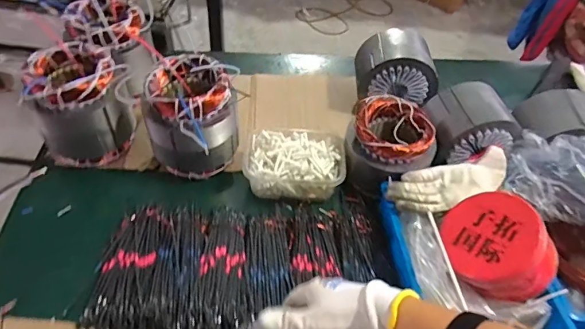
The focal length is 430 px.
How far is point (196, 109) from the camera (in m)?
0.674
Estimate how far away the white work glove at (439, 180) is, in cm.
67.2
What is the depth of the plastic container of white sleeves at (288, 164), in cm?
75.6
